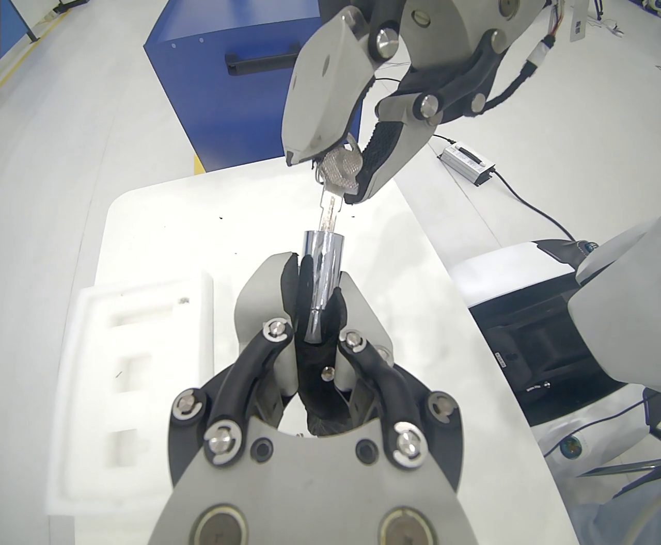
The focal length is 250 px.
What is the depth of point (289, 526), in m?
0.05
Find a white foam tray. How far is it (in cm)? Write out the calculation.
Pixel: (138, 345)
Endpoints: (122, 511), (143, 285)
Size in pixels = √((143 − 122)² + (511 − 285)²) = 227 px
Real size ≈ 28.8 cm
Distance from the camera = focal length × real size ÷ size in pixels = 250 × 28.8 ÷ 227 = 31.7 cm
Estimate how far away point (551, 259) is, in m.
0.70
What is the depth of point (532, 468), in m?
0.28
